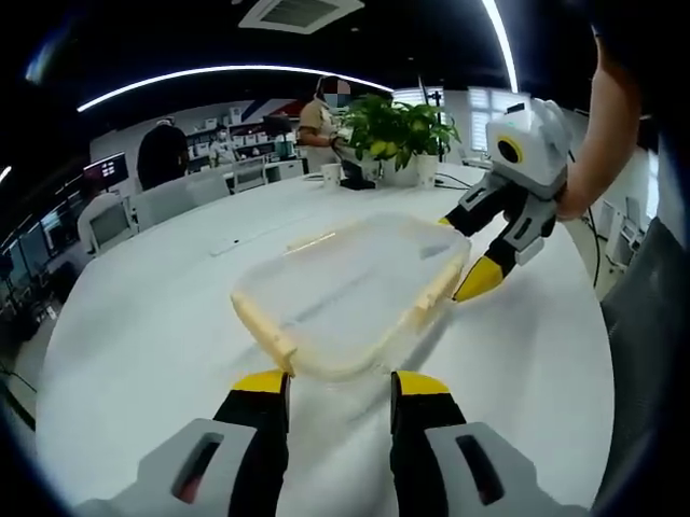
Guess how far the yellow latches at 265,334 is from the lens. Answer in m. 0.104 meters.
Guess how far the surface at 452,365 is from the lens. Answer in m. 0.149 meters.
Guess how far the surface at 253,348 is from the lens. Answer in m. 0.181 meters.
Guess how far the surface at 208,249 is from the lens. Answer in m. 0.382 meters.
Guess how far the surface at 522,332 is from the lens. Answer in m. 0.159 meters.
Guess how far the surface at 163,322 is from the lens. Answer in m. 0.209 meters.
